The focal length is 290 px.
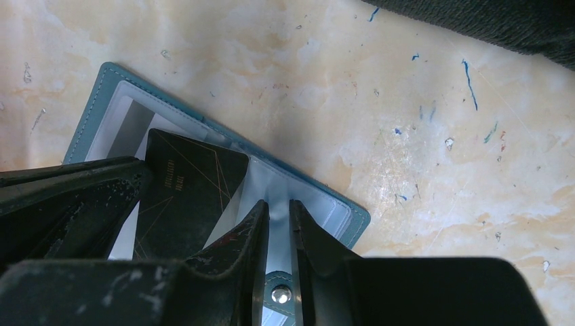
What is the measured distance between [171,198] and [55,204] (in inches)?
2.12

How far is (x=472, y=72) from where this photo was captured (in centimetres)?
13.6

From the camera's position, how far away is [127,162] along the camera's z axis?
13.9 centimetres

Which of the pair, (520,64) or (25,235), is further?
(520,64)

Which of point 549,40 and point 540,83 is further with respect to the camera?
point 540,83

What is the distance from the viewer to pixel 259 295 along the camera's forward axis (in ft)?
0.301

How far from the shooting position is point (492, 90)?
13.7cm

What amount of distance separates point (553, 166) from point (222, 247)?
161mm

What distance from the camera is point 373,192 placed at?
5.99 inches

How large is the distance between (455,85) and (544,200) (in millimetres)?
74

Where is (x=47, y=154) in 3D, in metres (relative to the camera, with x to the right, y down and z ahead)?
(-0.136, -0.006, 0.164)

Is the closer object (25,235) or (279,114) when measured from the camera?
(25,235)

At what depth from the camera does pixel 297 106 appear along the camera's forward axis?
14.7 centimetres

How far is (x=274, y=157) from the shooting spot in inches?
6.02

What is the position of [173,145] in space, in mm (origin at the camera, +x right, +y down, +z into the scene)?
(-58, -10, 148)

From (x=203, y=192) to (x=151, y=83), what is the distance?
62mm

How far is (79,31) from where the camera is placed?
149mm

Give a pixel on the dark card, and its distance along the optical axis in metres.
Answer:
(190, 187), 0.151 metres
